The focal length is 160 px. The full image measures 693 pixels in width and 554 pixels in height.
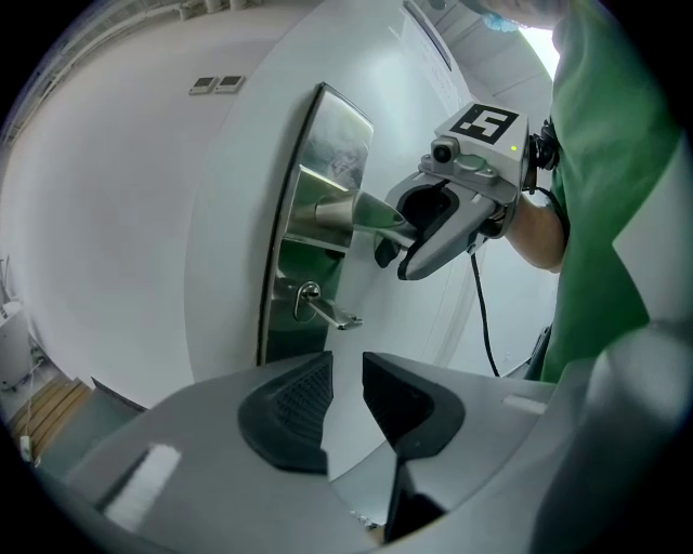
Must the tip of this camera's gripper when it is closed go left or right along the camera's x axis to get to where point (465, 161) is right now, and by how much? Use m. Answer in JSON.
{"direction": "right", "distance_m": 0.099}

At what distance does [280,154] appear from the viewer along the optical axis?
0.385 feet

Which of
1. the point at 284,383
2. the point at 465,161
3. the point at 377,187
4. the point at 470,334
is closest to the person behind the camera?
the point at 284,383

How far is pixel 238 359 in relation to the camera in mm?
123

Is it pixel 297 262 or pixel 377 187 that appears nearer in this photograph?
pixel 297 262

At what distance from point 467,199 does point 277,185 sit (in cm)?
15.8

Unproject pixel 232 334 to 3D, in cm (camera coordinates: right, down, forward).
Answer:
(-9.7, 5.3, 11.8)

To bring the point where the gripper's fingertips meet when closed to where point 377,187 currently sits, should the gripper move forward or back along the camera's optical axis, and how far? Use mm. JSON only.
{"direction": "forward", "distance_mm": 94}

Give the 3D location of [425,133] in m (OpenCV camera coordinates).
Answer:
(0.165, -0.294, 0.261)

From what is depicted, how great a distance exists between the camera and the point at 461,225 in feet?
0.354

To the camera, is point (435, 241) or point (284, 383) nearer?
point (284, 383)

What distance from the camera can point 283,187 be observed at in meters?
0.124

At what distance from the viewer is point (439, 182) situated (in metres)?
0.132

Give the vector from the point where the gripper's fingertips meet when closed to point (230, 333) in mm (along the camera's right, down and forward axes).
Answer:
(-107, -2, 7)

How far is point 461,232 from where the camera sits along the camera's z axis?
107 mm

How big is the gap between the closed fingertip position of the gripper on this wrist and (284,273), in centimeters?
8.2

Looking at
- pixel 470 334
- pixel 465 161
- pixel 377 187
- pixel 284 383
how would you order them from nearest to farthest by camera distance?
pixel 284 383 < pixel 465 161 < pixel 377 187 < pixel 470 334

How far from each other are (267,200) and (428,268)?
0.139 meters

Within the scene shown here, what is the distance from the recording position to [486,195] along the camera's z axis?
101 mm

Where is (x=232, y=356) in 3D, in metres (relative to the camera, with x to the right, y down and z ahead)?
(-0.102, 0.075, 0.119)

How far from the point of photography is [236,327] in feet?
0.394

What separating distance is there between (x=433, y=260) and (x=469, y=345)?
2.944 ft

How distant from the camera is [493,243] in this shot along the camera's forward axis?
69.0cm

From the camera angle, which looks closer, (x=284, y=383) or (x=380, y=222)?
(x=284, y=383)

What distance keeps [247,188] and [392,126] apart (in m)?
0.242

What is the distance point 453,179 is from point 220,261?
20.9 cm

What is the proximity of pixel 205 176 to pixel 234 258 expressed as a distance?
0.065 metres
